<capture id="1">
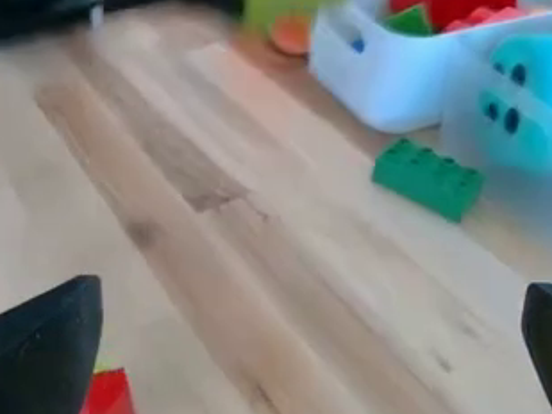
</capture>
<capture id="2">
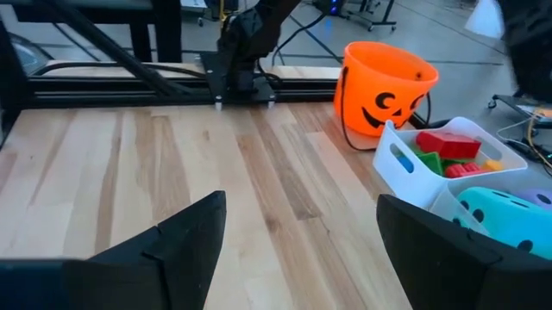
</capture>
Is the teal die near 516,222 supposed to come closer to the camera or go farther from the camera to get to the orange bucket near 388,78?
farther
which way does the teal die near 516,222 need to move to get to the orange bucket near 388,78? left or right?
left
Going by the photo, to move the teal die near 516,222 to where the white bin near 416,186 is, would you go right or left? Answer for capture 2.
left
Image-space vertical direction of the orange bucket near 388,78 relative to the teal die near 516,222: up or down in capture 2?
up
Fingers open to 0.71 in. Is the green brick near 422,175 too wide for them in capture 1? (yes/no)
yes
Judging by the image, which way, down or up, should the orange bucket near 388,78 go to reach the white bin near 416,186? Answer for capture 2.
down
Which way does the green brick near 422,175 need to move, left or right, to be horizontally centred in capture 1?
left
